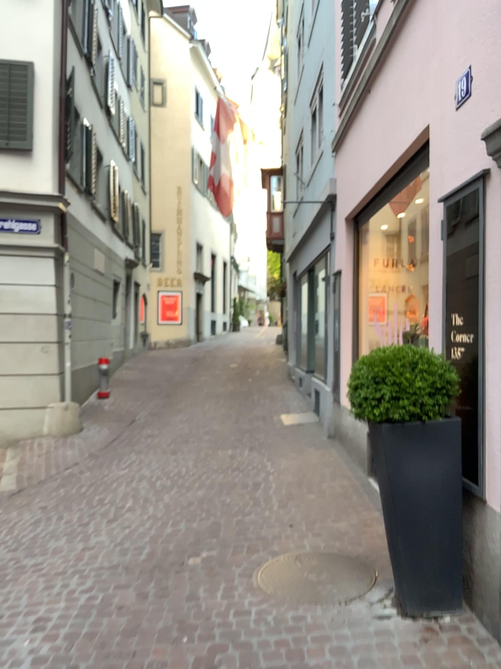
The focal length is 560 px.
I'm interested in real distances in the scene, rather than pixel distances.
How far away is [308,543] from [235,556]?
1.73ft

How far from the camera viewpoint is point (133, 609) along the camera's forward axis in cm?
307

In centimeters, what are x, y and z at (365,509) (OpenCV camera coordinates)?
(94, 147, 453)

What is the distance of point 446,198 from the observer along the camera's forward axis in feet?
10.0

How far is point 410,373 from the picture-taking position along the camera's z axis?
9.12 ft

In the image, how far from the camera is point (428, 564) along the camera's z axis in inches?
109

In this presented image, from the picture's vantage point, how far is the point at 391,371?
281 centimetres

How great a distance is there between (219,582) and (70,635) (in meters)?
0.88

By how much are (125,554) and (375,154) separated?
370 centimetres

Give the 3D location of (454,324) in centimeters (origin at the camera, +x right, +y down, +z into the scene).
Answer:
(110, -2, 300)

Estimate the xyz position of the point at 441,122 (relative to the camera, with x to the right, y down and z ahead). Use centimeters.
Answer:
(111, -118, 323)

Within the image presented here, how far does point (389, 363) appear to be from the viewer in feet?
9.38

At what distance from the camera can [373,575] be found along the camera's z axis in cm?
335

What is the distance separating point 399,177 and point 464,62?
142cm

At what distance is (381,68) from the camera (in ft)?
15.4

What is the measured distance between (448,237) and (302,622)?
7.00 ft

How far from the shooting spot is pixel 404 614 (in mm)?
2824
